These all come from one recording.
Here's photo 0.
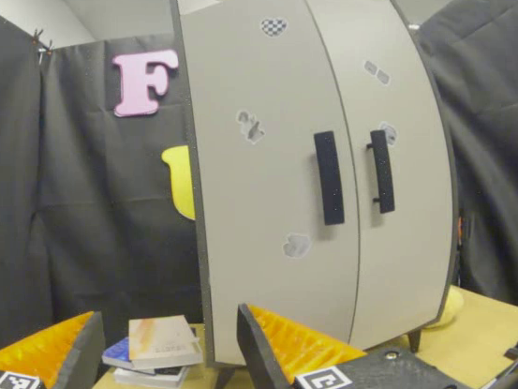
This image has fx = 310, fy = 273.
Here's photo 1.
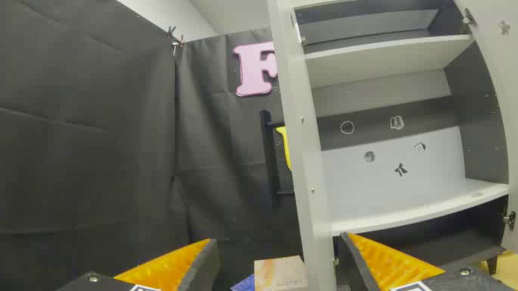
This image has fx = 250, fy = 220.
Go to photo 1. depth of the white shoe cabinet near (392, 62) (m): 0.578
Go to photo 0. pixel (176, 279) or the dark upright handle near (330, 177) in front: dark upright handle near (330, 177)
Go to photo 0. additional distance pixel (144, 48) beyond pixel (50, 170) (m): 0.157
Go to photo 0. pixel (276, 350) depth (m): 0.111
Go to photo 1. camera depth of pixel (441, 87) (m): 0.624
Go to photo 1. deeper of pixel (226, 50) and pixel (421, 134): pixel (226, 50)
